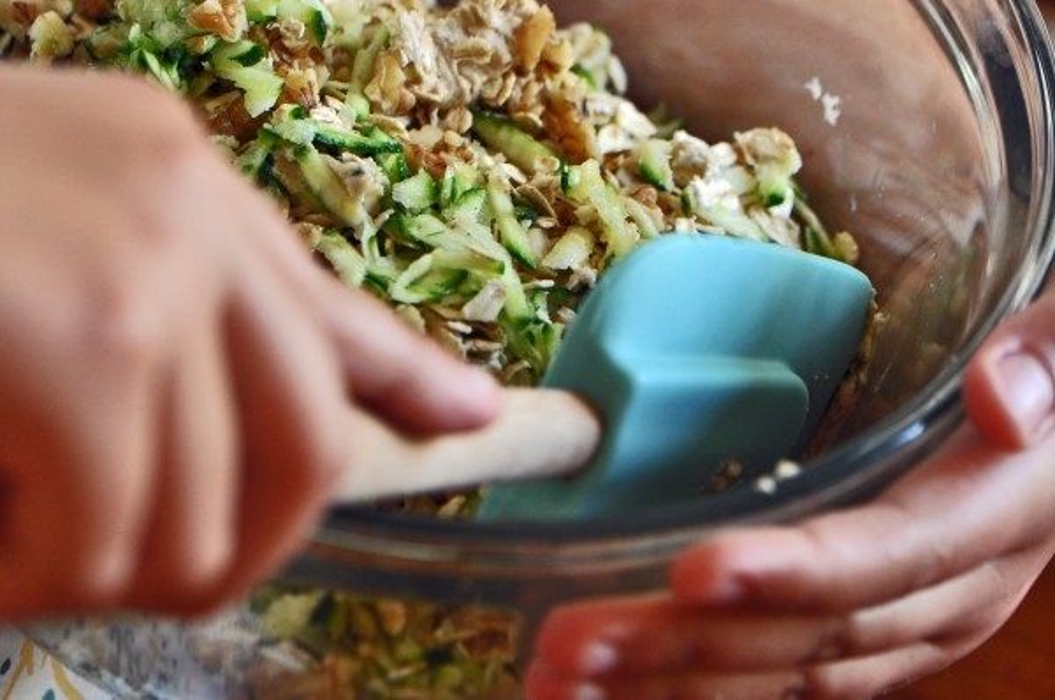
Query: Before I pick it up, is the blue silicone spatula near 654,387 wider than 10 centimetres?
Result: No
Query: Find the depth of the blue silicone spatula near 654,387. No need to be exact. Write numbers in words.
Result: Forty-six centimetres
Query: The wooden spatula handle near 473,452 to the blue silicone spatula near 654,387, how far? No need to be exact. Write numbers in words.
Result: Seven centimetres
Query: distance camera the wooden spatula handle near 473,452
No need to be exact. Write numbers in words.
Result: Forty centimetres
